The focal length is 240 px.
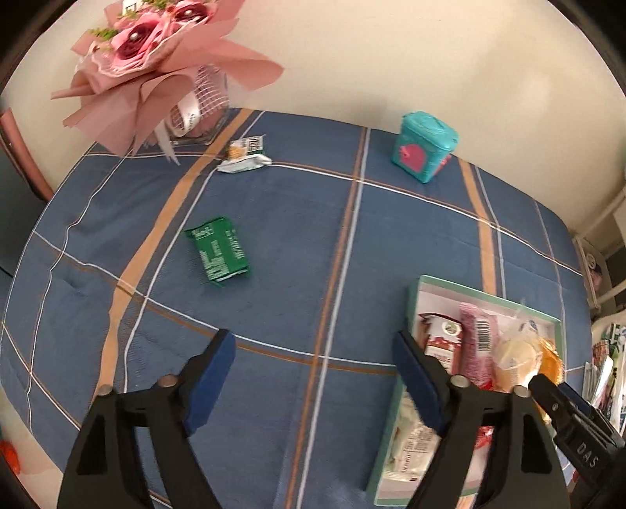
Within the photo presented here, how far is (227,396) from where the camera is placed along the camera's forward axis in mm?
189

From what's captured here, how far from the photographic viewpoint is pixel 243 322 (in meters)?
0.221

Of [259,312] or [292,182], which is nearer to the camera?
[259,312]

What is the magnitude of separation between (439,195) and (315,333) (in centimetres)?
27.3

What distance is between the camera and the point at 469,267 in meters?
0.268

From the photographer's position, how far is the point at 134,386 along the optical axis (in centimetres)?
17.6

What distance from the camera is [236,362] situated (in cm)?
20.4

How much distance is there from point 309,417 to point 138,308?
210mm

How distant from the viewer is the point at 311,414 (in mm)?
189

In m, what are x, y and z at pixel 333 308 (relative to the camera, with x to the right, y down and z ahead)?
(0.021, 0.039, 0.235)

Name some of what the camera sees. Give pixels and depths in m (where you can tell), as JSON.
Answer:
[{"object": "blue plaid cloth", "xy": [411, 235], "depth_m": 0.277}, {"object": "pink paper bouquet", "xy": [156, 59]}, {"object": "tray", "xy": [414, 298], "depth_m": 0.220}, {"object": "teal box", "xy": [424, 147], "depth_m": 0.278}, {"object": "green snack pack", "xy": [219, 251], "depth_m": 0.223}]

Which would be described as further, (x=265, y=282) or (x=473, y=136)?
(x=473, y=136)

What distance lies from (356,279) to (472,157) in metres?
0.384

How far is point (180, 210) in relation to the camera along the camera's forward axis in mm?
269

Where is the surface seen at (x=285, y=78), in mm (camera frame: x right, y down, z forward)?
(-47, -335, 324)

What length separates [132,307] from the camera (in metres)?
0.210

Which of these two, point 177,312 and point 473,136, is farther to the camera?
point 473,136

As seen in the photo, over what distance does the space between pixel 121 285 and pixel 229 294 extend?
14.3 centimetres
